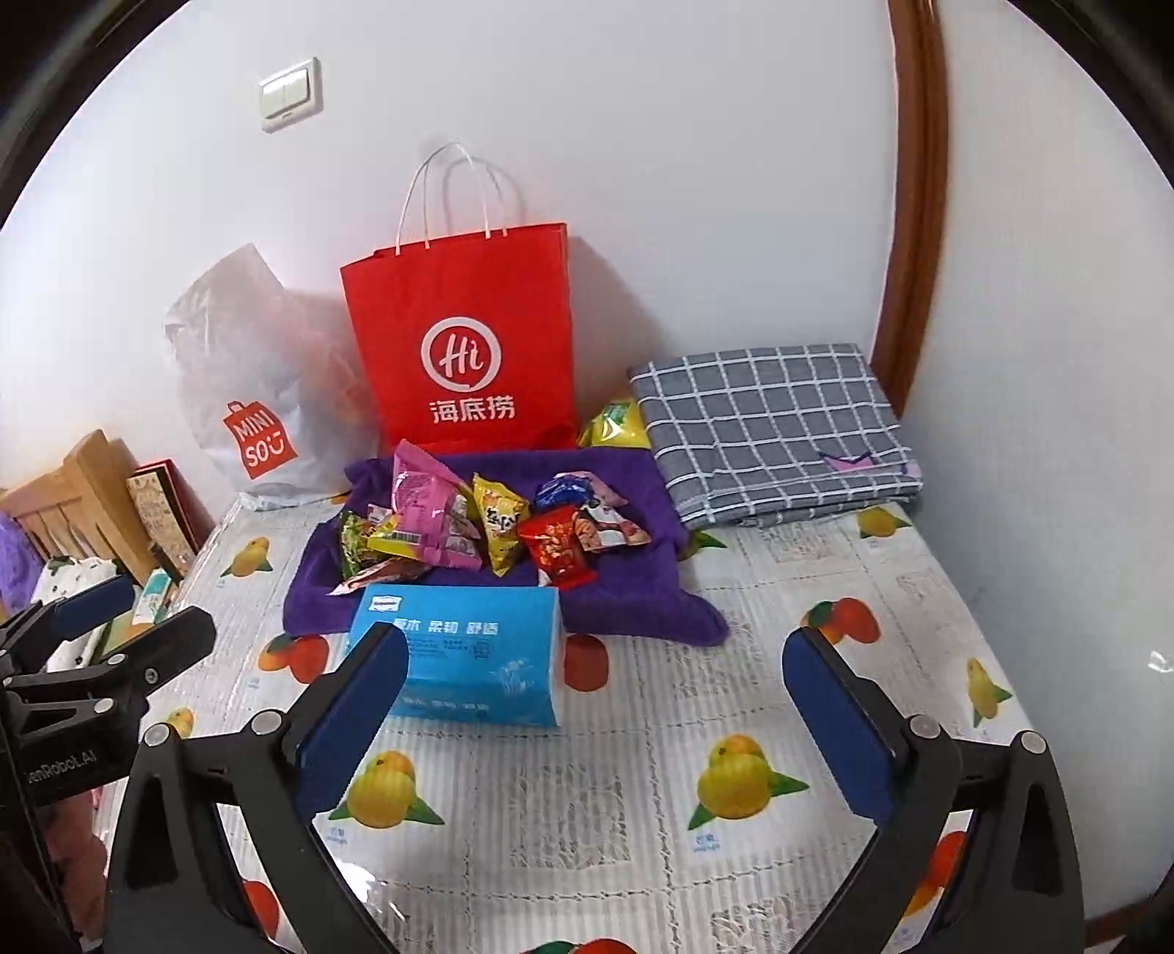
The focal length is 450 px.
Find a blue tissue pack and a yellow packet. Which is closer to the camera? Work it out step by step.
Blue tissue pack: at (483, 647), depth ≈ 27.9 cm
Yellow packet: at (499, 508), depth ≈ 37.6 cm
Comparison: 27.9 < 37.6
Answer: blue tissue pack
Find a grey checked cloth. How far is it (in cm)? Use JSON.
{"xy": [760, 435], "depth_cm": 49.8}
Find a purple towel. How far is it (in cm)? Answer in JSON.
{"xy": [637, 597], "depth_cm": 34.1}
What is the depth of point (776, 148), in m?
0.390
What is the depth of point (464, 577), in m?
0.400
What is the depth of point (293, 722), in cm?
6.3
